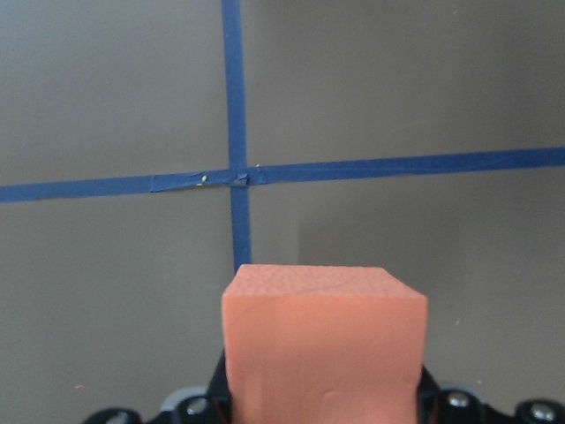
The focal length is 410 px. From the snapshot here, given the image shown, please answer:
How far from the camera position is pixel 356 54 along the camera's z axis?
8.62 inches

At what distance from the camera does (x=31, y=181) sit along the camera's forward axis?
0.782ft

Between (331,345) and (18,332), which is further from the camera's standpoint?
(18,332)

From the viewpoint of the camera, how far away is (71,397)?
0.773ft

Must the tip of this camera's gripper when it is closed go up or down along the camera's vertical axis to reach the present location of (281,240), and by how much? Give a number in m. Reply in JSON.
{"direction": "up", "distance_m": 0.043}

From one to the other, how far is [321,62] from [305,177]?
0.205ft

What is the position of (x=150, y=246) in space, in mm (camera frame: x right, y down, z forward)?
(-75, 18, 231)

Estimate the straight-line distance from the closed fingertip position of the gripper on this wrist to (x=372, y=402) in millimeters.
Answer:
46

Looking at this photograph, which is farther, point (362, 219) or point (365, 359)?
point (362, 219)

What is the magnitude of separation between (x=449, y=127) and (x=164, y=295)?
0.588ft

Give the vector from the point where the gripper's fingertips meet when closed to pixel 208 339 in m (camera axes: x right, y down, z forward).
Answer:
(-0.054, 0.012, 0.067)

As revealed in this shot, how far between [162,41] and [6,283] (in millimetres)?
167

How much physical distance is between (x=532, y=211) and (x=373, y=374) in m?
0.15

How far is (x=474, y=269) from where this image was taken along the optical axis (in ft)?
0.70

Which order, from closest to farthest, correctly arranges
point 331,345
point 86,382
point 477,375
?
point 331,345
point 477,375
point 86,382

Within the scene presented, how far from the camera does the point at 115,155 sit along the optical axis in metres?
0.23

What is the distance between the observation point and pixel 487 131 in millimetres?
212

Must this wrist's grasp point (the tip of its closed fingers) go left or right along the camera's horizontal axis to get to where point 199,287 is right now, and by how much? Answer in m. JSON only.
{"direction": "left", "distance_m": 0.059}

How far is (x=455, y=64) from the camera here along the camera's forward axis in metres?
0.21

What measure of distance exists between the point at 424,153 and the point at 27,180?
225 mm

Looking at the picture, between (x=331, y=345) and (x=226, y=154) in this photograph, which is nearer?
(x=331, y=345)

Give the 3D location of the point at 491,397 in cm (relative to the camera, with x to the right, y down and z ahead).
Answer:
(10.8, 9.5, 21.2)

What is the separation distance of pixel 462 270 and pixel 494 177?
5.1 centimetres

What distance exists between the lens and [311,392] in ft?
0.38

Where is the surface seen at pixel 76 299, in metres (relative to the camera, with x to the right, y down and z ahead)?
(-0.119, 0.049, 0.236)

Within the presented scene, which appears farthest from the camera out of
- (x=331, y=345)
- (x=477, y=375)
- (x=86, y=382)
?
(x=86, y=382)

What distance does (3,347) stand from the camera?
0.24 metres
